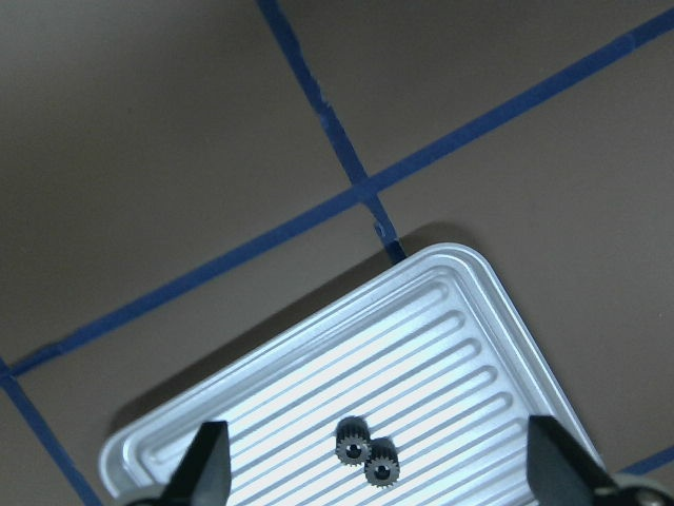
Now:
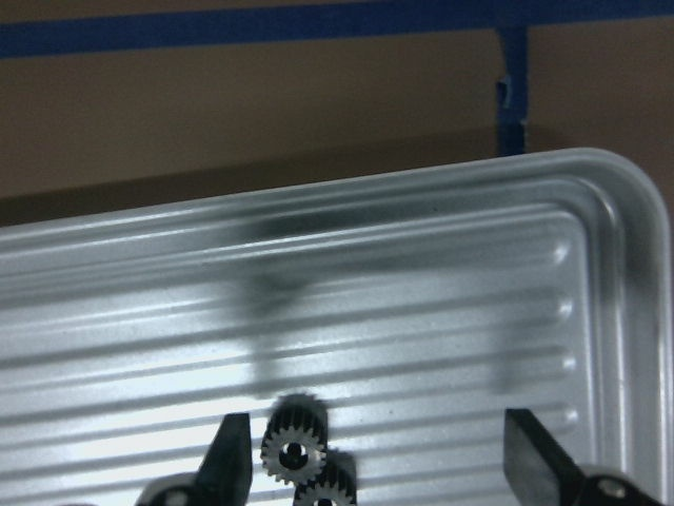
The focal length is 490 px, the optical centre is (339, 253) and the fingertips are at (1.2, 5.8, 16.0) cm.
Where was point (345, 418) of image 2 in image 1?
[375, 420]
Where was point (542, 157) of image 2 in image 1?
[416, 255]
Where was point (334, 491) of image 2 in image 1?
[382, 460]
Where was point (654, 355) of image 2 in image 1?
[515, 324]
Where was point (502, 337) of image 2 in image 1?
[436, 346]
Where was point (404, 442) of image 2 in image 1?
[411, 419]
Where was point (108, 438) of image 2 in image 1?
[258, 479]
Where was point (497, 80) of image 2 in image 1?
[373, 226]
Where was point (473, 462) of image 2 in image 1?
[453, 414]
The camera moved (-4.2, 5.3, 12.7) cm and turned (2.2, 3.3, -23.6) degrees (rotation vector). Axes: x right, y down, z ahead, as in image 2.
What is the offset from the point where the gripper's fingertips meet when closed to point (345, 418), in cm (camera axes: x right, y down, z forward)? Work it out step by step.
In image 1: (375, 420)
Lens distortion: small
With the camera's turn undone = (375, 420) rotated by (-2.2, -3.3, 23.6) degrees = (273, 436)
Parallax in x = 273 - 345 = -72 px
Pixels from centre = 273 - 339 = -66 px
Depth = (focal length * move right - pixels from centre * move ahead) / parallax = (490 * (-4.2) - (-66) * 12.7) / (-72) = (-2058 - (-838.2)) / (-72) = -1219.8 / (-72) = 16.9 cm
Right of the camera = (x - centre x) * depth / focal length = (345 - 339) * 16.9 / 490 = 0.2 cm
Down from the camera = (y - centre y) * depth / focal length = (418 - 253) * 16.9 / 490 = 5.7 cm
From the fingertips = (right, down, depth) - fingertips = (0.2, 5.7, 16.9) - (1.2, 5.8, 16.0) = (-1.0, -0.1, 0.9) cm
Between the fingers? maybe
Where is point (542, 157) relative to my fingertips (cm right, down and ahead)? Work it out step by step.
In image 1: (416, 255)
Lens distortion: small
With the camera's turn undone = (416, 255) rotated by (-2.2, -3.3, 23.6) degrees = (377, 298)
Parallax in x = 377 - 542 = -165 px
Pixels from centre = 377 - 339 = 38 px
Depth = (focal length * move right - pixels from centre * move ahead) / parallax = (490 * (-4.2) - 38 * 12.7) / (-165) = (-2058 - 482.6) / (-165) = -2540.6 / (-165) = 15.4 cm
Right of the camera = (x - centre x) * depth / focal length = (542 - 339) * 15.4 / 490 = 6.4 cm
Down from the camera = (y - centre y) * depth / focal length = (157 - 253) * 15.4 / 490 = -3.0 cm
From the fingertips = (right, down, depth) - fingertips = (6.4, -3.0, 15.4) - (1.2, 5.8, 16.0) = (5.2, -8.8, -0.6) cm
Between the fingers? no
